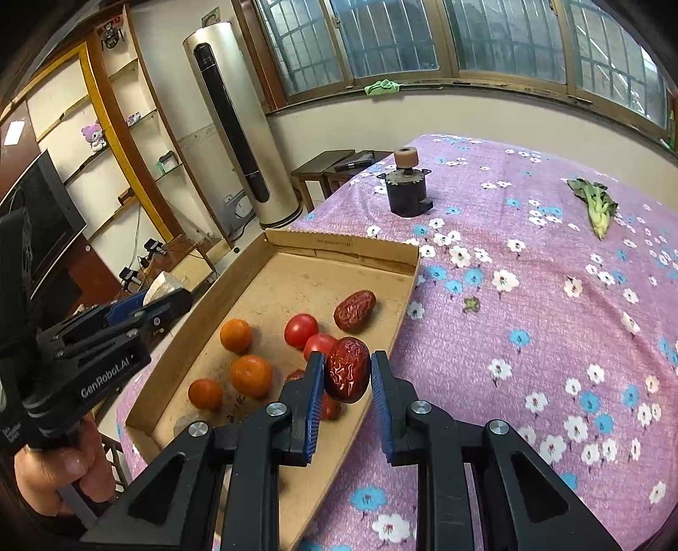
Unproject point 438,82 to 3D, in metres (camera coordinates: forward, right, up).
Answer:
(0.897, 0.447, 1.008)

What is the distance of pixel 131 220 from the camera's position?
136.4 centimetres

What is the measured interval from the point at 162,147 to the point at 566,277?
2151 mm

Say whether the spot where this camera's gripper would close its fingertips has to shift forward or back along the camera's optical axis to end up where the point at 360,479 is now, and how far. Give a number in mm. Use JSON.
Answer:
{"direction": "forward", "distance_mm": 24}

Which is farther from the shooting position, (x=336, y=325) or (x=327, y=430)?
(x=336, y=325)

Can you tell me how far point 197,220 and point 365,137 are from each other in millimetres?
1408

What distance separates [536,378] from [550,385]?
0.015m

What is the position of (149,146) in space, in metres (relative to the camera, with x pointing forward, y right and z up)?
(1.223, -1.380, 1.027)

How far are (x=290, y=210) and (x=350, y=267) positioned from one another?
1829 mm

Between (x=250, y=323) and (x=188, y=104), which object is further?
(x=188, y=104)

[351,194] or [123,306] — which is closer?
[123,306]

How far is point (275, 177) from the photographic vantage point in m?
1.759

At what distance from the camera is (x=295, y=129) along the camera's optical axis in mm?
1631

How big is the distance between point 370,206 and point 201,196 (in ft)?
5.734

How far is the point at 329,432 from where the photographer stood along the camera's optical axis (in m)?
0.181

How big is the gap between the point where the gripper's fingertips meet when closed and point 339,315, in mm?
102

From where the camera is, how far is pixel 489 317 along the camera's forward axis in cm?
21.7

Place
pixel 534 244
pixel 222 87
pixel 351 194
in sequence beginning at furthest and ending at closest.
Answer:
pixel 222 87 > pixel 351 194 > pixel 534 244

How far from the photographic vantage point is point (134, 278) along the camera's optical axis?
4.386 ft

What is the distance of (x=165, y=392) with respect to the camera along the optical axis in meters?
0.217

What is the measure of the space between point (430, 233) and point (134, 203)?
200.2cm

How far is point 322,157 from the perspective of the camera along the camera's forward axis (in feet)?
5.014

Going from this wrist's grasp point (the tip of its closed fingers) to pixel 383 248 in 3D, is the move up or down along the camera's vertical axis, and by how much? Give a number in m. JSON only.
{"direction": "up", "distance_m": 0.081}

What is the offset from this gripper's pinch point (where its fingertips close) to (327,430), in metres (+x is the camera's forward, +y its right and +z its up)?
(0.054, -0.015, -0.071)

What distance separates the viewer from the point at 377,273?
284mm

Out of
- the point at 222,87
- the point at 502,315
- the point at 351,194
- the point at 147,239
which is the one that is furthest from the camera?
the point at 147,239

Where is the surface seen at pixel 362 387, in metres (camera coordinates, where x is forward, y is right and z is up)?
(0.112, 0.007, -0.043)
